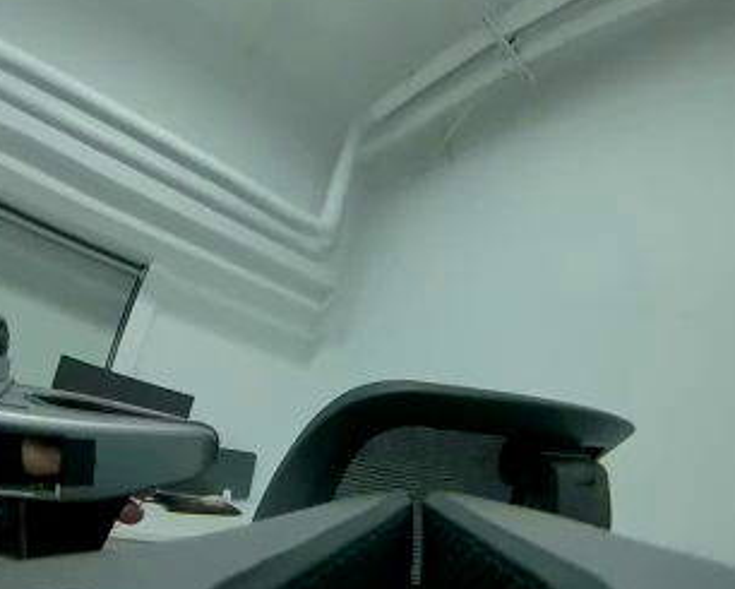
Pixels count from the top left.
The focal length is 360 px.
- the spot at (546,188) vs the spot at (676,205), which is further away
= spot at (546,188)
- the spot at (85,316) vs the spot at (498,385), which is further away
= spot at (85,316)
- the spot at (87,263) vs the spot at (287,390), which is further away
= spot at (287,390)
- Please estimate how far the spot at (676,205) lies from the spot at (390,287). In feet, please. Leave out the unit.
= 4.2
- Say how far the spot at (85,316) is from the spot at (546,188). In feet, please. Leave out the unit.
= 7.0
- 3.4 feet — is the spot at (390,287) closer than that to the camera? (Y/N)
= N
